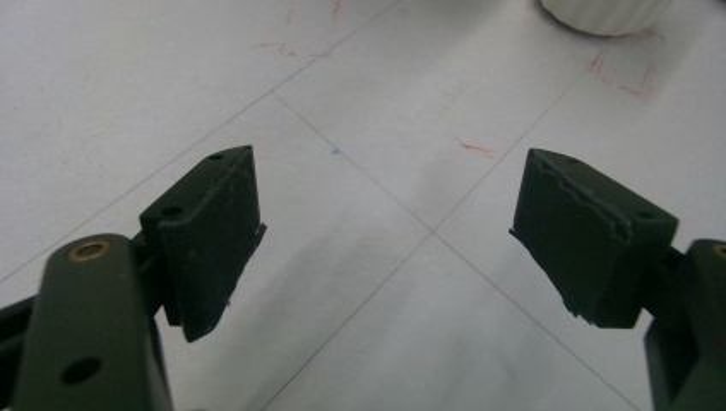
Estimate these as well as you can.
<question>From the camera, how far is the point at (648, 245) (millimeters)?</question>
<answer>approx. 69 millimeters</answer>
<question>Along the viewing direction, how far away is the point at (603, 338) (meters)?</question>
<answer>approx. 0.12 meters</answer>
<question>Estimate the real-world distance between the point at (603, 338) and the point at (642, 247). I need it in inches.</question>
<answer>approx. 3 inches</answer>
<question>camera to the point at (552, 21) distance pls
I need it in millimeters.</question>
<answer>approx. 185 millimeters</answer>
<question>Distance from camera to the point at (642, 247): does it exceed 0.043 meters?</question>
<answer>yes</answer>
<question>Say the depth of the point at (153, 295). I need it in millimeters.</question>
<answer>approx. 71 millimeters</answer>
